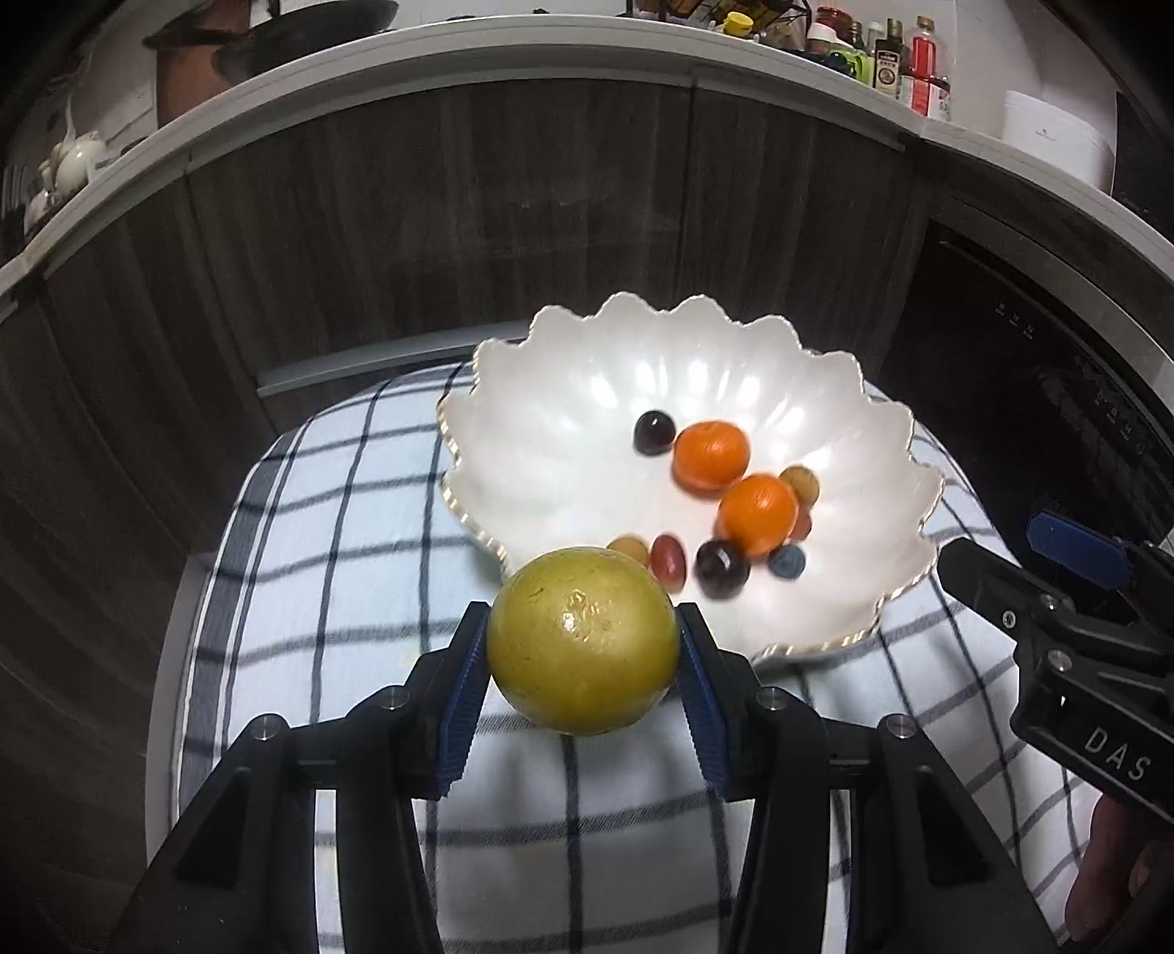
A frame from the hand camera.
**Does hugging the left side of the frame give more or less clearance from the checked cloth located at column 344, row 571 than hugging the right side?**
less

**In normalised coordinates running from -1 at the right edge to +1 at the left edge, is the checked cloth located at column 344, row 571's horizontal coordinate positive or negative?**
positive

